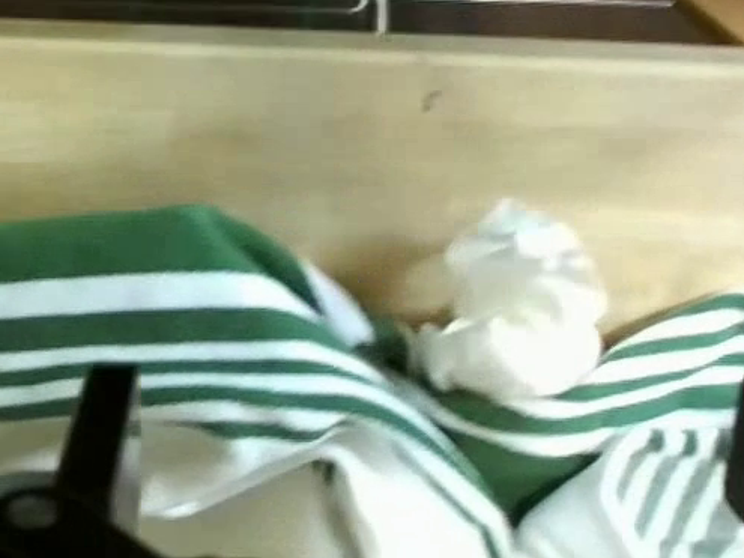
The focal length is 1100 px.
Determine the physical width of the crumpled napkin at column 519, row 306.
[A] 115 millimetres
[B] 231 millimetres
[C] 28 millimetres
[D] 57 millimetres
D
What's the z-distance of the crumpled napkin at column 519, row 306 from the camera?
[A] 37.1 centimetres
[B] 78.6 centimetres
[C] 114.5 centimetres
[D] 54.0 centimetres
A
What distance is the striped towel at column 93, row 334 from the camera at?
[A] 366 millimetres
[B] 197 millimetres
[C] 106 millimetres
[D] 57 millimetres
A
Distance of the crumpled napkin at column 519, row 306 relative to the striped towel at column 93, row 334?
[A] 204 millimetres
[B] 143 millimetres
B
